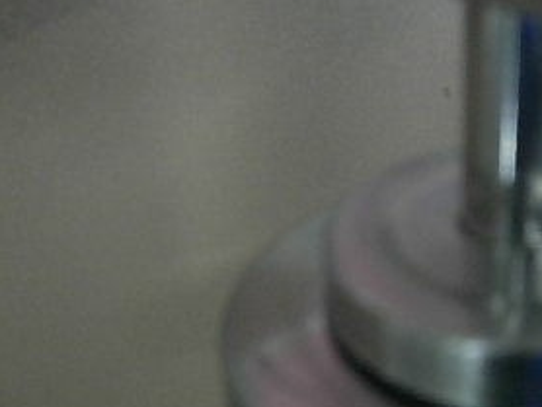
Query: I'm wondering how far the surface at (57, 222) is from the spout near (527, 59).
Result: about 13.1 cm
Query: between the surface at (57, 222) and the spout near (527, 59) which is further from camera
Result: the surface at (57, 222)
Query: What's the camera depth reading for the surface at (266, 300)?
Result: about 19.6 cm
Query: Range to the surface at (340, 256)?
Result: about 15.7 cm
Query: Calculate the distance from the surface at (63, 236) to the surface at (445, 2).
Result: about 12.5 cm
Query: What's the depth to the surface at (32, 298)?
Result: about 23.1 cm
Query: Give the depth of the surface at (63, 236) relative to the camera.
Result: about 22.9 cm
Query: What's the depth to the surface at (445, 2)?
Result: about 26.1 cm
